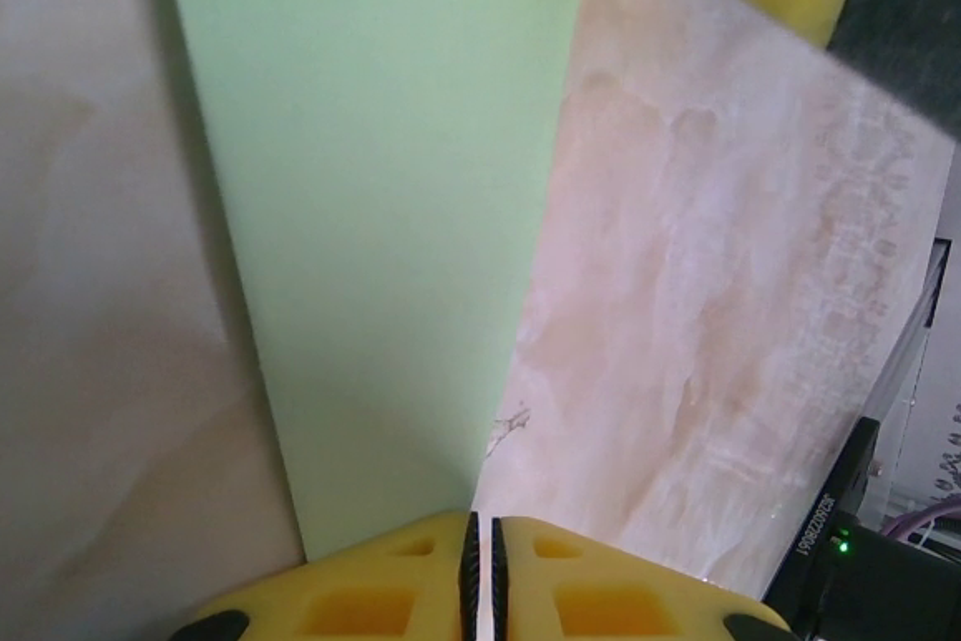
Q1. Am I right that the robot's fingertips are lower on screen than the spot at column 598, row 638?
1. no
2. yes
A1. 1.

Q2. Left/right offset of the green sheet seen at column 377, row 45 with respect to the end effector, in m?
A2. 0.011 meters left

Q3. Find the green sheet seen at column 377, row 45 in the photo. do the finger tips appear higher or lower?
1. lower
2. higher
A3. 1.

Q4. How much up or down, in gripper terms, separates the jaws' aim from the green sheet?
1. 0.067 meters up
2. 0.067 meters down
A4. 1.

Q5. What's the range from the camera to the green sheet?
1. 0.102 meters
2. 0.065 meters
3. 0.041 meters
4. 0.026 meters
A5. 2.

